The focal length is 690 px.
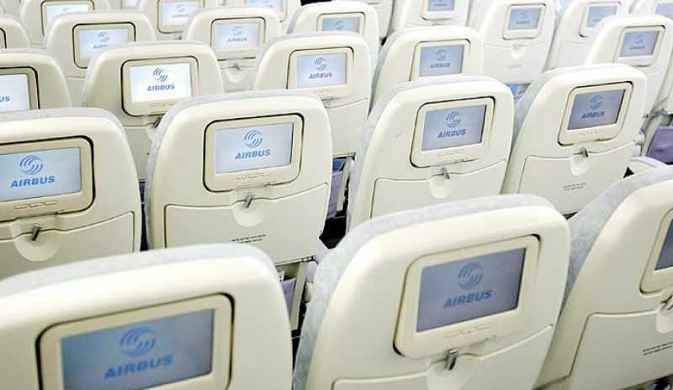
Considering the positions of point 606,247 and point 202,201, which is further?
point 202,201

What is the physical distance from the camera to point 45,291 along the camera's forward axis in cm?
71

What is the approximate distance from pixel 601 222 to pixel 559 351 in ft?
0.95

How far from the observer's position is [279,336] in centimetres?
87

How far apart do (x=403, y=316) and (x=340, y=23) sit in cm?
230

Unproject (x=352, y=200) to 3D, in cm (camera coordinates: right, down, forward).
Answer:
(5, 2, 193)

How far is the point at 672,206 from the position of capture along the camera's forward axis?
1.11m

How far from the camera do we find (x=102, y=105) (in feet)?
6.61

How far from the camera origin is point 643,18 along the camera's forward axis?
273 centimetres

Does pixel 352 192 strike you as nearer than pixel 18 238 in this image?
No

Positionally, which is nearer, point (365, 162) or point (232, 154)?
point (232, 154)

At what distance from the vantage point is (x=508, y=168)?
6.84ft

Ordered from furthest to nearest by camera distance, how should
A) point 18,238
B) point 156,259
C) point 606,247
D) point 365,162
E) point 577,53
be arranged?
point 577,53, point 365,162, point 18,238, point 606,247, point 156,259

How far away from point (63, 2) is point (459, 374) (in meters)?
2.88

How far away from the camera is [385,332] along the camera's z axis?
944 mm

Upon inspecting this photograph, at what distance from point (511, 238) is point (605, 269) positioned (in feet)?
0.98

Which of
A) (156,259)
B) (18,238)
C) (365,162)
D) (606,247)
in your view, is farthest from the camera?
(365,162)

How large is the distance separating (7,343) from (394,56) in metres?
1.96

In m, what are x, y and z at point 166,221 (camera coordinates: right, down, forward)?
(-0.39, 0.06, 1.59)

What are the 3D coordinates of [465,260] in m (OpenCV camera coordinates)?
(0.18, 0.09, 0.95)

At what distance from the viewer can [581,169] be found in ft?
6.95

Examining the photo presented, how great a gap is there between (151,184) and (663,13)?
3.43 m

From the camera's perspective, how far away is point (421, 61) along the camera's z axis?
8.25 ft
